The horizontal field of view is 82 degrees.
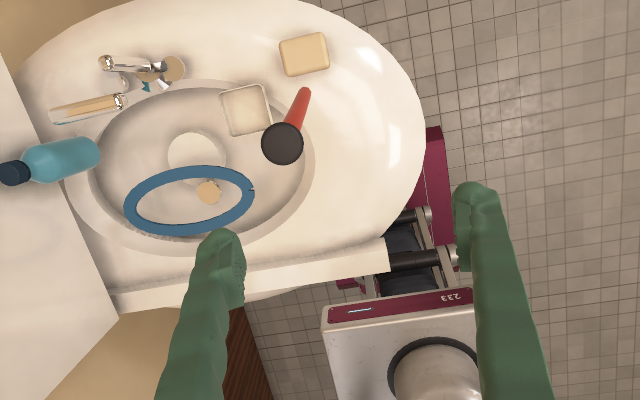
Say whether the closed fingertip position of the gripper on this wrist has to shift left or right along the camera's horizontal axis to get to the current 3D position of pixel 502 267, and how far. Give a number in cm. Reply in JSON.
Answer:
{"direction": "right", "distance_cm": 4.0}

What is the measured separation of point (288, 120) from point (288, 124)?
5.5cm

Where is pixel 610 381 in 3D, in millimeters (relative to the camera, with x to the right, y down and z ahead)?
(1502, 939, 1908)

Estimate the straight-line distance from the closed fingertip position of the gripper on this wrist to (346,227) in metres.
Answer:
0.596

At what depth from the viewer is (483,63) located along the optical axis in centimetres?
147.1

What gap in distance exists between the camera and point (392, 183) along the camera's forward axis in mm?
735

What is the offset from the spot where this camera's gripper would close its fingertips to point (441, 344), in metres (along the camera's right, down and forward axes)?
(0.197, 0.234, 0.458)

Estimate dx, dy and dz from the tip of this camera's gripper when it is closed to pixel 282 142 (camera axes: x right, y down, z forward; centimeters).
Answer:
(-4.2, -6.1, 13.2)

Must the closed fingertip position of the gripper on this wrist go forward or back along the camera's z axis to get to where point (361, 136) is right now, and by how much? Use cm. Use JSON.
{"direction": "forward", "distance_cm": 52.9}

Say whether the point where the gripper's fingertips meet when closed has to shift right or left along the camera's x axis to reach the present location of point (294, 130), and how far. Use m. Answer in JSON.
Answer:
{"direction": "left", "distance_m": 0.032}

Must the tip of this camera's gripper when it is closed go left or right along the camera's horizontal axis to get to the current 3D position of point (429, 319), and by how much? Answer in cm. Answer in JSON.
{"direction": "right", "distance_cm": 17.4}

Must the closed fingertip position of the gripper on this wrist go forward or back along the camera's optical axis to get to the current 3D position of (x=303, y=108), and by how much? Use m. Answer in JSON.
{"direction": "forward", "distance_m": 0.251}

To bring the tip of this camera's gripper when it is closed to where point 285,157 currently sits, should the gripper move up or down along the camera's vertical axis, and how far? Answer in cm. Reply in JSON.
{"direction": "up", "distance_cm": 4.9}

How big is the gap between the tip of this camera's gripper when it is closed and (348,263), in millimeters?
595

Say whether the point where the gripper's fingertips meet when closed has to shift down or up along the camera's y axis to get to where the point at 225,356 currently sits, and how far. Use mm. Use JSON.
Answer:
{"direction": "down", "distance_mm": 33}

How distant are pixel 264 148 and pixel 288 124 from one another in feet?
0.093

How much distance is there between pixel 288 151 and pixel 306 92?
8.62 inches

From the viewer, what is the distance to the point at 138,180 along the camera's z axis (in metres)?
0.888

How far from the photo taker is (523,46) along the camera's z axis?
1.442 m

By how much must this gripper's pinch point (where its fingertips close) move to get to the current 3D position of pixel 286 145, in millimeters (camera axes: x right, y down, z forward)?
(-39, -59, 132)
